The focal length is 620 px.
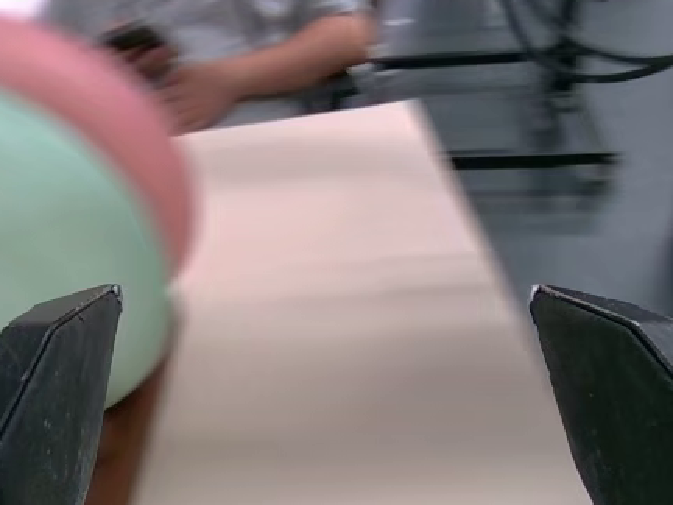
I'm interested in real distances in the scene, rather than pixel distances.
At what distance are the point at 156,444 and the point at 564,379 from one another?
0.264 metres

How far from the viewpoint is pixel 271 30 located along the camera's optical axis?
37.45 inches

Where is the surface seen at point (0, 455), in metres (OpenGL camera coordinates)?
(-0.034, -0.020, -0.058)

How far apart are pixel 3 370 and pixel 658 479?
77 millimetres

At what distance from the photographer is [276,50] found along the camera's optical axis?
2.944 feet

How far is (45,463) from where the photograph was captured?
6.7 centimetres

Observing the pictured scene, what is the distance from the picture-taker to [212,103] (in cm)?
86.3

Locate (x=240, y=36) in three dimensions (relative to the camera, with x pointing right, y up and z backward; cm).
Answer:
(-14.8, 33.2, -94.7)

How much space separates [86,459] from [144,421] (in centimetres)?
25.6

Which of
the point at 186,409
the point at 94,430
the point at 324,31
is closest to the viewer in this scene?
the point at 94,430

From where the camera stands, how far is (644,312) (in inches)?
3.36

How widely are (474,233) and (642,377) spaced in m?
0.391

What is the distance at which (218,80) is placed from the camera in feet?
2.819

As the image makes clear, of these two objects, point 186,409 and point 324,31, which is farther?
point 324,31

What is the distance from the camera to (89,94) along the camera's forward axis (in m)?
0.284

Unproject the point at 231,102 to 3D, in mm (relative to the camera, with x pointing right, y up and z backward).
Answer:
(-151, 215, -876)

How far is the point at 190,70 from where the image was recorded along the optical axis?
0.847m

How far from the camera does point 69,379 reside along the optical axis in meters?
0.075

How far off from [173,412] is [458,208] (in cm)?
27.7

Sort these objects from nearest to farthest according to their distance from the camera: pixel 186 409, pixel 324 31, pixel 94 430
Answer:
pixel 94 430, pixel 186 409, pixel 324 31

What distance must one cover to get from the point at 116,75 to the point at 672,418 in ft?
0.952
